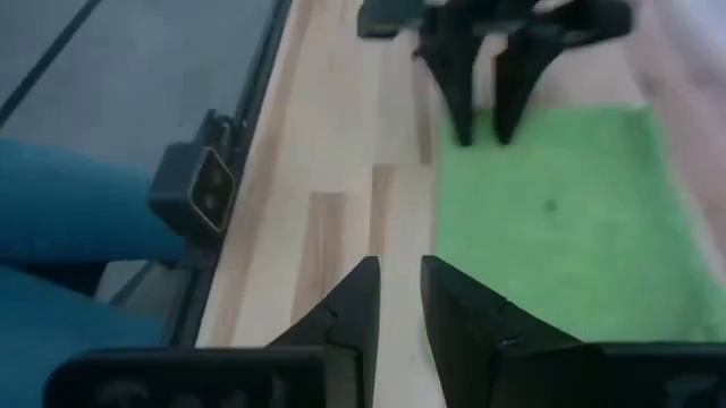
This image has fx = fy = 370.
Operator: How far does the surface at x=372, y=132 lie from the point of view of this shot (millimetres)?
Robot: 288
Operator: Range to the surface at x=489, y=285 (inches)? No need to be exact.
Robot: 9
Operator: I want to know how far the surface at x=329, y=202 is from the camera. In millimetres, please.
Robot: 258
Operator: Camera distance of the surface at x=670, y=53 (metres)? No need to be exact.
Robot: 0.32
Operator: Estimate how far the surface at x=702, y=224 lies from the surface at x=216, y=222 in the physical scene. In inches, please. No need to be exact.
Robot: 12
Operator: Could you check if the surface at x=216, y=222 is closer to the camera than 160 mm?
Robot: nope
